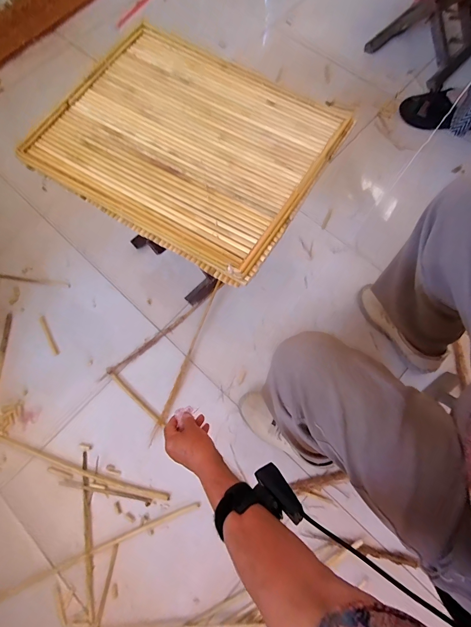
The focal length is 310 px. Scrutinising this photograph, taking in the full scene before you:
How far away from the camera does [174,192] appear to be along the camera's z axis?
0.504 meters

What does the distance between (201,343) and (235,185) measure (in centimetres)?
38.6

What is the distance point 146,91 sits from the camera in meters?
0.557

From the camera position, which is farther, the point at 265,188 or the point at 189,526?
the point at 189,526

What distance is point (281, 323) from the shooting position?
2.523 ft

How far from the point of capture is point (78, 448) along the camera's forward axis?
0.700 meters

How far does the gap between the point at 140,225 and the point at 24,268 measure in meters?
0.526

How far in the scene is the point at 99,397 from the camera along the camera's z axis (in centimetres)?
73.1

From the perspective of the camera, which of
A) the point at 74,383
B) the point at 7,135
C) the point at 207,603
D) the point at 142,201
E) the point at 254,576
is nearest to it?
the point at 254,576

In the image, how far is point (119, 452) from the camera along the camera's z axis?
698 millimetres

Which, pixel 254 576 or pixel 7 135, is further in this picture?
pixel 7 135

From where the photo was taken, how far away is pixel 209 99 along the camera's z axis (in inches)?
21.62

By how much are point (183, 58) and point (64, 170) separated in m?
0.301

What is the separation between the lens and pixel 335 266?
0.805 meters

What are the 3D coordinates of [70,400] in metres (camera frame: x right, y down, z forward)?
(-0.385, 0.204, 0.730)

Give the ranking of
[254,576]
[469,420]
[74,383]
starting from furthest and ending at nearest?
[74,383] > [469,420] > [254,576]

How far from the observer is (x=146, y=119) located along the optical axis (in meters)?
0.544

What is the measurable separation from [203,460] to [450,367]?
60.0 cm

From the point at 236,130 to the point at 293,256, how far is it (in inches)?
13.94

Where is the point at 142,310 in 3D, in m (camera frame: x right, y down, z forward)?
(-0.234, -0.008, 0.782)

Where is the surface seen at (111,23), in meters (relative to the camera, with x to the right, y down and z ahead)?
(-0.410, -0.965, 1.036)

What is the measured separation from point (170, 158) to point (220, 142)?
0.290 feet

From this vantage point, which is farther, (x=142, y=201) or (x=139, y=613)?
(x=139, y=613)
